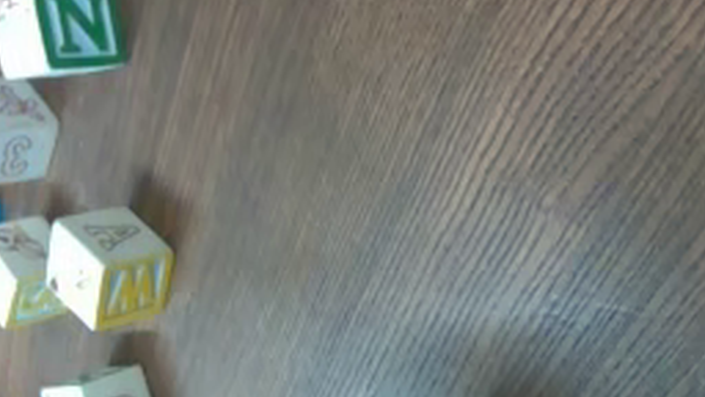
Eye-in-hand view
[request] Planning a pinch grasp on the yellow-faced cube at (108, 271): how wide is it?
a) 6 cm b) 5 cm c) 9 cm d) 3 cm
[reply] b
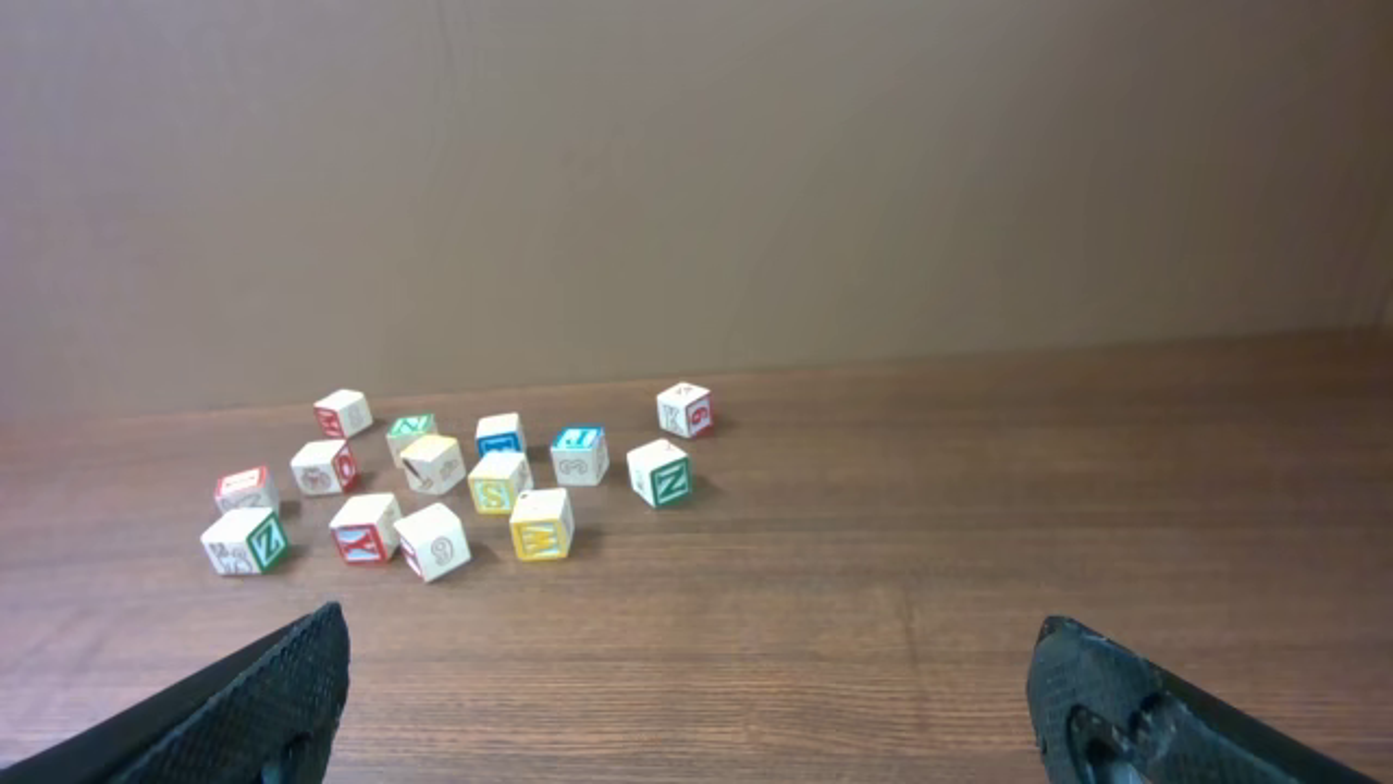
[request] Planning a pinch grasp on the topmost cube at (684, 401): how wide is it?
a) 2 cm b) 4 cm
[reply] b
